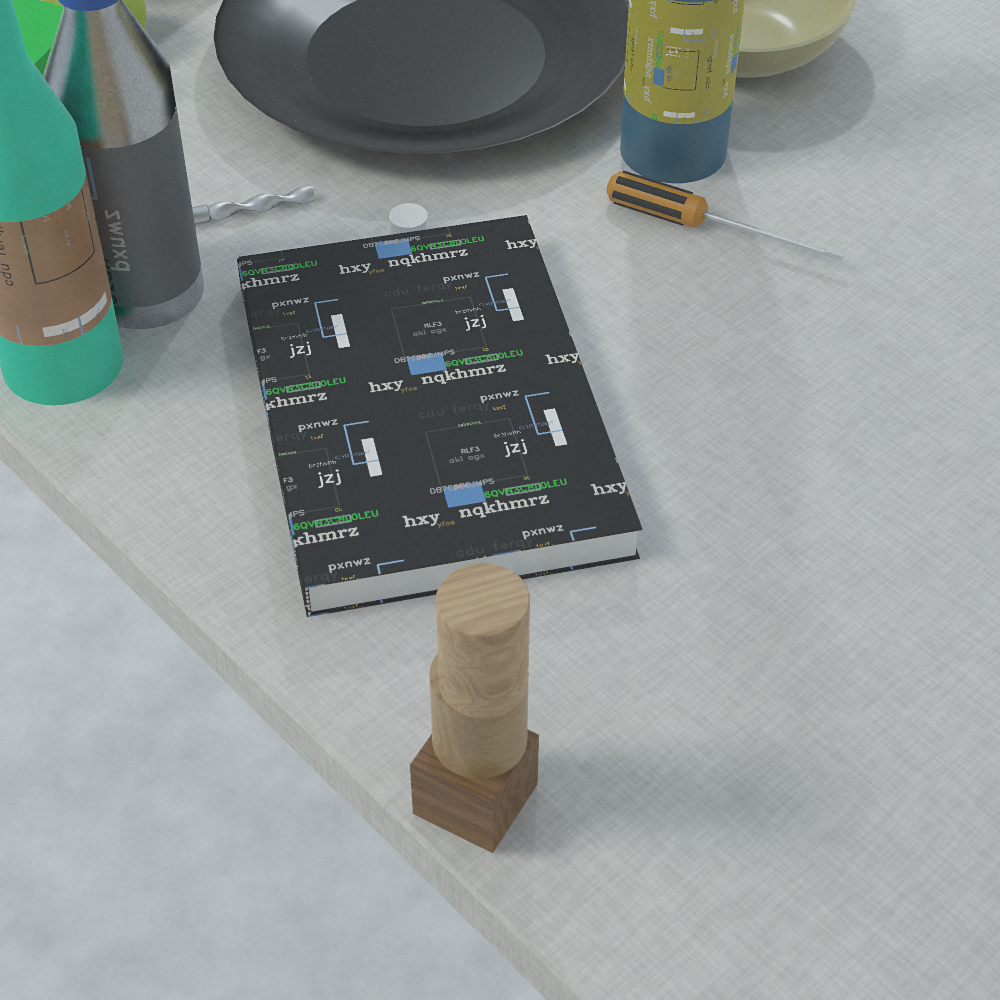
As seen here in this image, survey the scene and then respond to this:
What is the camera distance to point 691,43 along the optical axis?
0.950 metres

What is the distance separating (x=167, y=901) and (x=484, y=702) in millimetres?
1002

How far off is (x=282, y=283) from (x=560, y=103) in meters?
0.213

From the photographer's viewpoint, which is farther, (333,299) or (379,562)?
(333,299)

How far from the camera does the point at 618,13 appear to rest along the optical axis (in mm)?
1089

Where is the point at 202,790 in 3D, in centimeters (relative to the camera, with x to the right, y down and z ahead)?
(-26.9, 26.3, 167.2)

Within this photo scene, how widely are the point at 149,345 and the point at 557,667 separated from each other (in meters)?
0.285

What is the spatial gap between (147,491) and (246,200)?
8.24 inches

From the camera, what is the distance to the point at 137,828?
164.5cm

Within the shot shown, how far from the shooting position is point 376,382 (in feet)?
2.899

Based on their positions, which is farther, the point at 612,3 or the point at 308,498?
the point at 612,3

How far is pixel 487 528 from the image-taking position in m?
0.822

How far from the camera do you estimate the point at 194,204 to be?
1.005m

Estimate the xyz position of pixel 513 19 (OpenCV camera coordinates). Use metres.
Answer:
(0.008, -0.290, 1.116)

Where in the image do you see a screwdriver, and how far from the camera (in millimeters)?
(682, 207), 982 millimeters

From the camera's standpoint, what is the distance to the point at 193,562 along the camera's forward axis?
83.6cm

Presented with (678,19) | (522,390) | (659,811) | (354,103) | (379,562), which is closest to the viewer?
(659,811)

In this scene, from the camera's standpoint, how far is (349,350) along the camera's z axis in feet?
2.947
